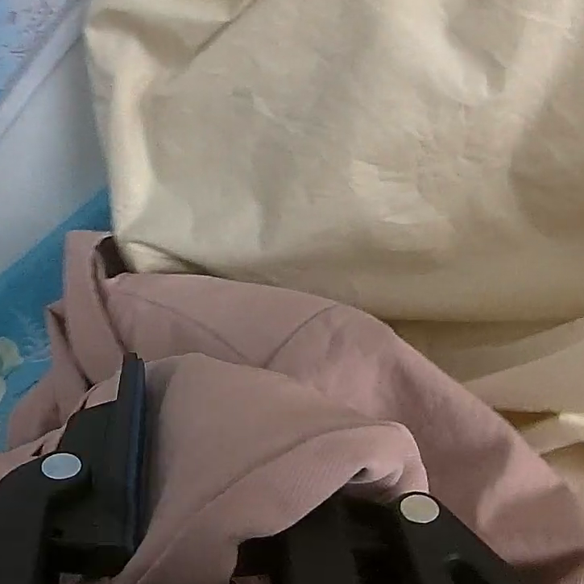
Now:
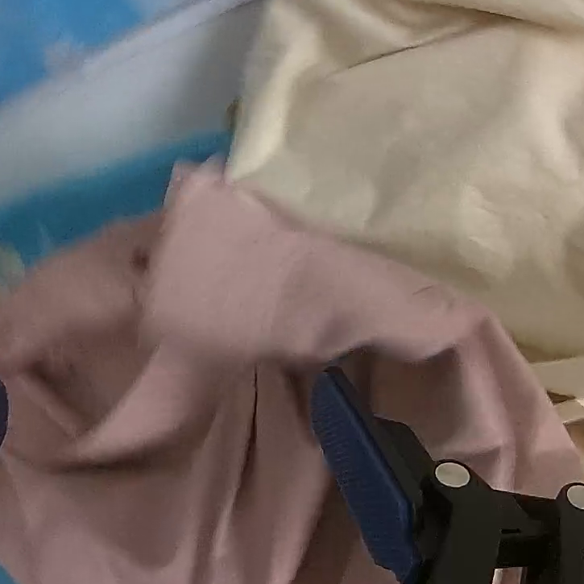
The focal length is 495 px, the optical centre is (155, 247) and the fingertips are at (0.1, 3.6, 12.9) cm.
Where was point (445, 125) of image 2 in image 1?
[304, 94]
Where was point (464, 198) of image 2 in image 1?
[357, 177]
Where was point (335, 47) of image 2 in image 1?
[160, 53]
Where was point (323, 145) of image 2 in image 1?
[189, 166]
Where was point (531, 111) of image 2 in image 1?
[400, 34]
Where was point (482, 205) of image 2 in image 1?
[382, 177]
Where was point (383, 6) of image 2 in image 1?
out of view
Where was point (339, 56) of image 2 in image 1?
[168, 60]
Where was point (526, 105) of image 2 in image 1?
[391, 28]
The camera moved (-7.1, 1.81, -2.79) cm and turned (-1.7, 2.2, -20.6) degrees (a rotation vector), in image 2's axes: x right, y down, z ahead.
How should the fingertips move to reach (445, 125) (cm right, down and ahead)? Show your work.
Match in image 1: (304, 94)
Lens distortion: too large to triangulate
Depth by eye ~ 19.5 cm
Right of the camera ~ 13.4 cm
Down from the camera ~ -5.6 cm
Offset = (right, down, depth) - fingertips = (13.4, -5.6, 19.5) - (0.1, 3.6, 12.9) = (13.3, -9.2, 6.6) cm
Between the fingers? no
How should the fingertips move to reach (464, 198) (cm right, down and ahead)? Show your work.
Match in image 1: (357, 177)
Lens distortion: too large to triangulate
Depth by eye ~ 20.2 cm
Right of the camera ~ 14.7 cm
Down from the camera ~ -2.3 cm
Offset = (right, down, depth) - fingertips = (14.7, -2.3, 20.2) - (0.1, 3.6, 12.9) = (14.6, -5.9, 7.3) cm
Between the fingers? no
